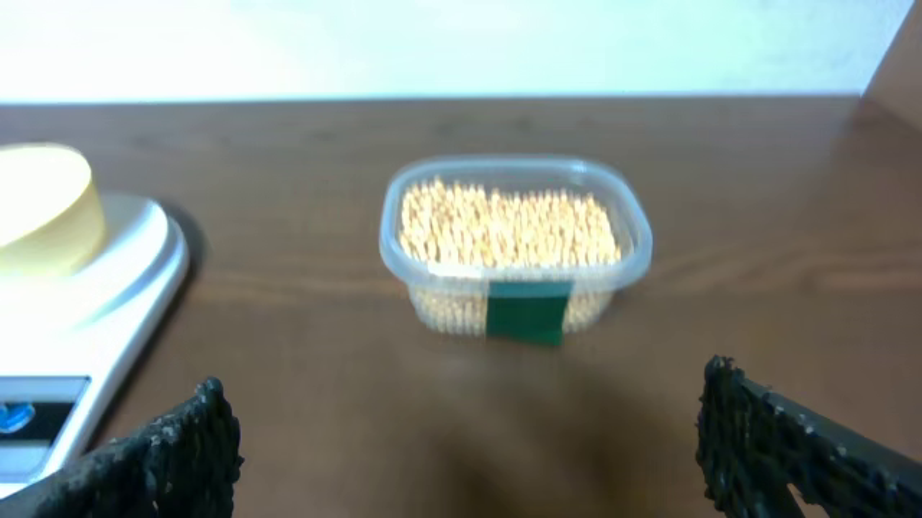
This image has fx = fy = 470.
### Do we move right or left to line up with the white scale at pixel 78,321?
left

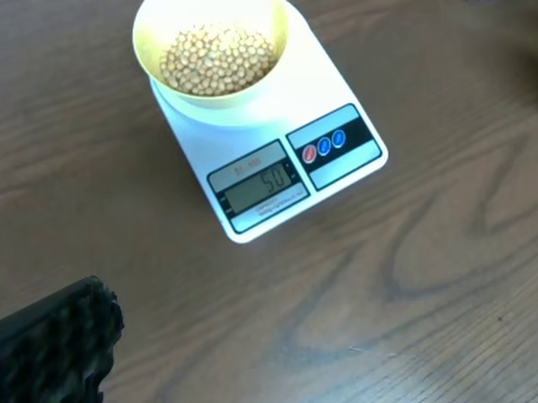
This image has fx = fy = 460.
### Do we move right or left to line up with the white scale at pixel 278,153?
left

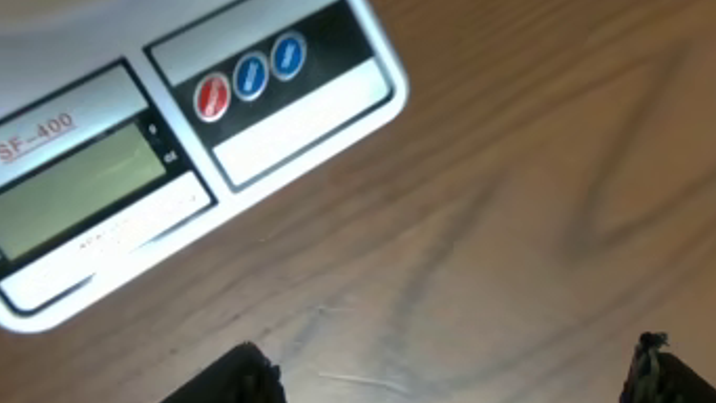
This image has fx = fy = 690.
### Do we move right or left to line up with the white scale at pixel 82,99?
left

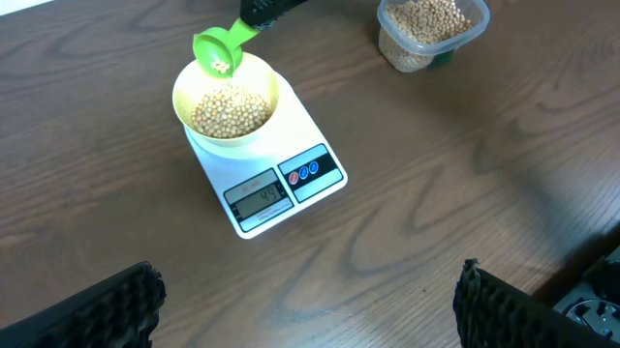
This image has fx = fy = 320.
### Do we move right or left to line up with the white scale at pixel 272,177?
left

